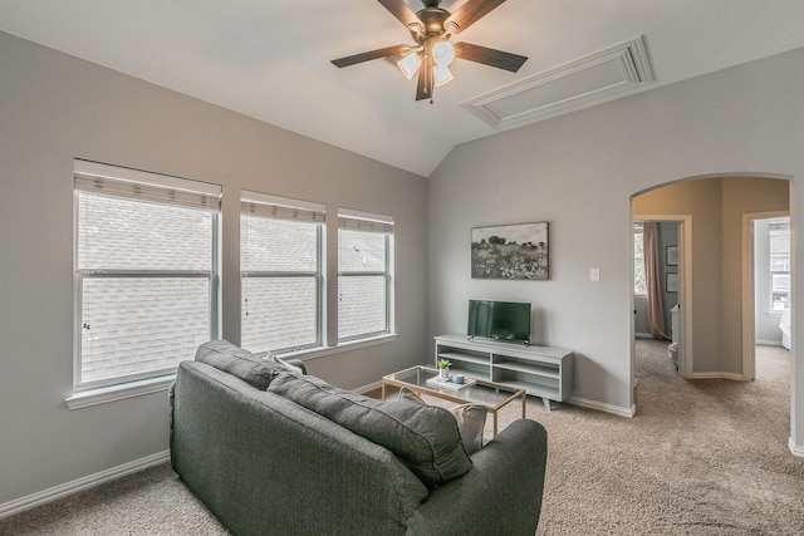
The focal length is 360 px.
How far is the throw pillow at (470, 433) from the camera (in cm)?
151.5
